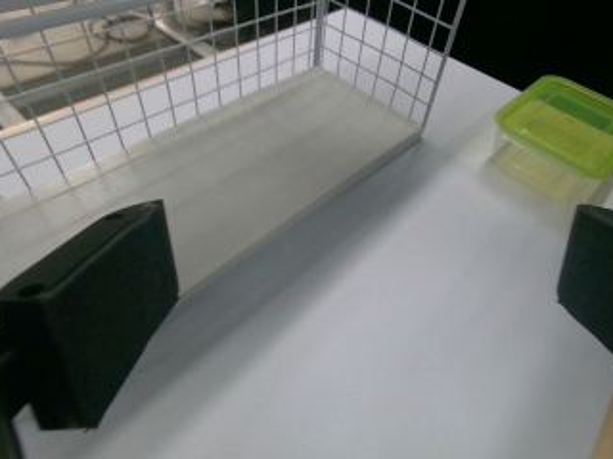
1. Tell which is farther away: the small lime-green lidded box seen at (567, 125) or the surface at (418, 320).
small lime-green lidded box seen at (567, 125)
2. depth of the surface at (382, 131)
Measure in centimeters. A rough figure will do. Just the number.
40
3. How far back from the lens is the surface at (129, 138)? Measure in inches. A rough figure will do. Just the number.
15
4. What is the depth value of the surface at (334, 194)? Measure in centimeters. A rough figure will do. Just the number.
35
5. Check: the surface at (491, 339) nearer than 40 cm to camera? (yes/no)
Yes.
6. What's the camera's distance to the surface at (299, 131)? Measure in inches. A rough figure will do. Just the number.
16
